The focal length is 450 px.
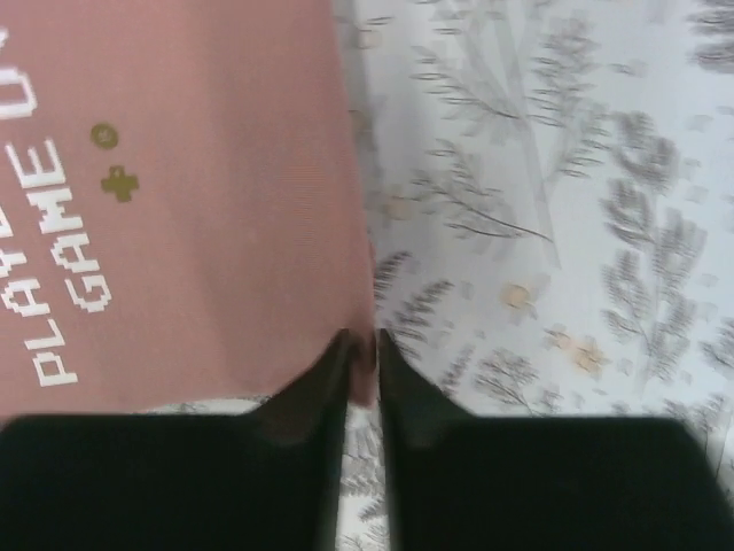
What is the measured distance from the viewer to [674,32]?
14.5 cm

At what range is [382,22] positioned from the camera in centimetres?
14.3

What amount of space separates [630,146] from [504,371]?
95mm

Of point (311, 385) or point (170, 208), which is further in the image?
point (170, 208)

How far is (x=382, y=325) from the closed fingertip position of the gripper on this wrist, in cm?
2.8

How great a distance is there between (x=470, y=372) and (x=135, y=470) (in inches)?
6.47

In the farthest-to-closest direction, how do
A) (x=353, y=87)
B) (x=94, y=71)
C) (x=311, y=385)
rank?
1. (x=353, y=87)
2. (x=94, y=71)
3. (x=311, y=385)

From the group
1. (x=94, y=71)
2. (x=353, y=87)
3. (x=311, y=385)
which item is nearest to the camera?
(x=311, y=385)

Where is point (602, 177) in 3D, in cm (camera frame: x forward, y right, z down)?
(15.9, 8.4, -3.7)

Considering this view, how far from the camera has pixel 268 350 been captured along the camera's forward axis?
15.9cm

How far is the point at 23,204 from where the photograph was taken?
136 mm

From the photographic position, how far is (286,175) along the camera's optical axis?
0.14 m

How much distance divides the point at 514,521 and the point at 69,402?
6.88 inches

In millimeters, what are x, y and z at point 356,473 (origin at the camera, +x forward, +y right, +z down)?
(199, -5, 85)

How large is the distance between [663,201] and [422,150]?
3.55 inches

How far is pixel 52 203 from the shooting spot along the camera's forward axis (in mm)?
137

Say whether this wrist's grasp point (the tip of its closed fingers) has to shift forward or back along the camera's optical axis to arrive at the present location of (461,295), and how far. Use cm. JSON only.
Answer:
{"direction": "forward", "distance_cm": 2.4}

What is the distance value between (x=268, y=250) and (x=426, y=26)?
0.09m

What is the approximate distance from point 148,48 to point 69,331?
9.4 cm

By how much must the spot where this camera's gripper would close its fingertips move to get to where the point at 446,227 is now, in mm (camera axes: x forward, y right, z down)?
(15, 30, -38)

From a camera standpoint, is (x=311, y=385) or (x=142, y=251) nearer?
(x=311, y=385)

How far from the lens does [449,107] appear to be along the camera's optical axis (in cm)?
15.2

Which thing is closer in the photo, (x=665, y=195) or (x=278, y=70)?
(x=278, y=70)

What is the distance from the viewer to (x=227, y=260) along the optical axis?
0.15m

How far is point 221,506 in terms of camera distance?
3.5cm

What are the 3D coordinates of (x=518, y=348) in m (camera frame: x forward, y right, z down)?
(0.180, 0.061, 0.027)

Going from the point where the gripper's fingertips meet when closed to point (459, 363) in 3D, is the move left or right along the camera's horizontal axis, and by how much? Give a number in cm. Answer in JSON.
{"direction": "right", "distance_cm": 3.8}
